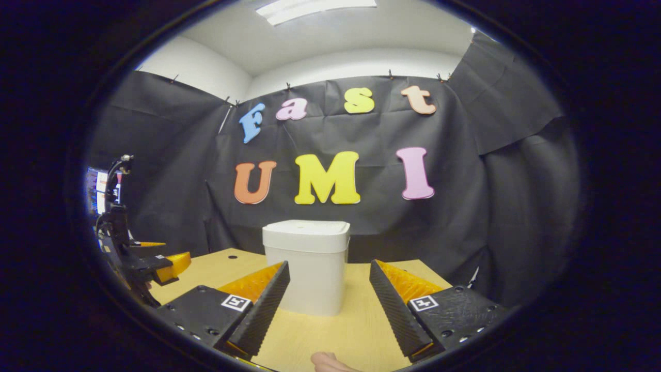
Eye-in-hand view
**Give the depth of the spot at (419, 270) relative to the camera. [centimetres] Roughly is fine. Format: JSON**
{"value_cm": 58}

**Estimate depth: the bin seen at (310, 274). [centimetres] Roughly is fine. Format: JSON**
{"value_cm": 32}

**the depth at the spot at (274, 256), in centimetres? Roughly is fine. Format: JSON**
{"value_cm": 33}

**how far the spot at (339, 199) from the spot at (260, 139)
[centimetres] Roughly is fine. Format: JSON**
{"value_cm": 71}

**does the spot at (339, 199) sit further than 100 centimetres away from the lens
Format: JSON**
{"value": false}

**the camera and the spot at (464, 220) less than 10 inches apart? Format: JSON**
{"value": false}

